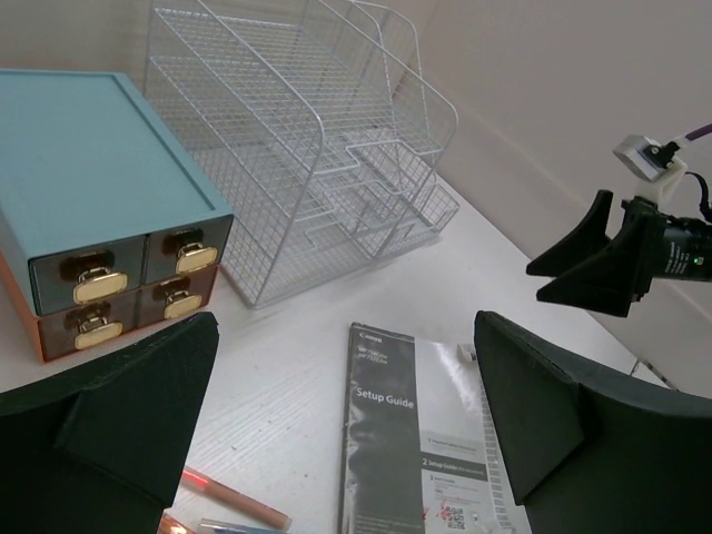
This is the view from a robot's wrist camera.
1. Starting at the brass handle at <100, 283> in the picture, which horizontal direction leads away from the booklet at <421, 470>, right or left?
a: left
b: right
a
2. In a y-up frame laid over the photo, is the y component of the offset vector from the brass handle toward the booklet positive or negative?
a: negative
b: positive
a
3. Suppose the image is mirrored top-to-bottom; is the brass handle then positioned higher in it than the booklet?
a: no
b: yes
a
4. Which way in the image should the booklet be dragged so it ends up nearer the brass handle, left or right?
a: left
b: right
a
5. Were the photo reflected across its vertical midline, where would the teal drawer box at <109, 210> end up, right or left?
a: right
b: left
a
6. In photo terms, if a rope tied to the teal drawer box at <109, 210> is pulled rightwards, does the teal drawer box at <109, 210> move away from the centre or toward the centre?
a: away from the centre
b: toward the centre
b
